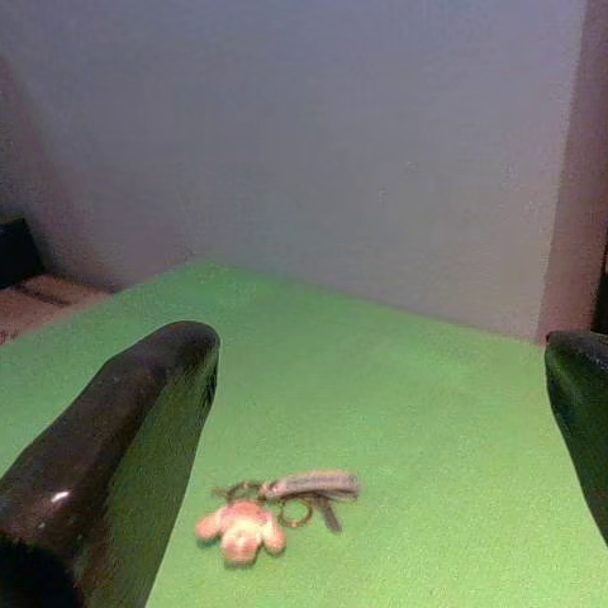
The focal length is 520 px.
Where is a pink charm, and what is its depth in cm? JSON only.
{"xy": [245, 525], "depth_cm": 30.8}
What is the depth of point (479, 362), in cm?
47.7
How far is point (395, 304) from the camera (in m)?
0.571
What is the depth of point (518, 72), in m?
0.403
